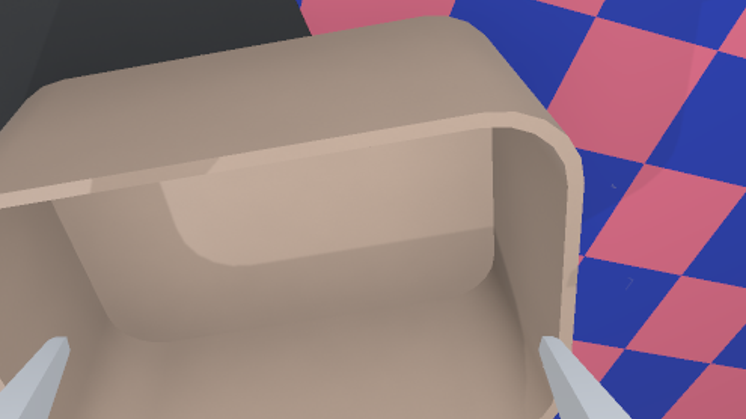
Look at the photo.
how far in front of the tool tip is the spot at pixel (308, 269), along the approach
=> 6.4 cm.
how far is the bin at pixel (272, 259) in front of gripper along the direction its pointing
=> 6.4 cm.
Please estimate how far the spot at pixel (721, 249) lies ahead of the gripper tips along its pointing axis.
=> 7.4 cm.
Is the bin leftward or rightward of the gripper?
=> Left.
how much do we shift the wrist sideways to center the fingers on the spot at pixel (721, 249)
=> Right by 15.4 cm.
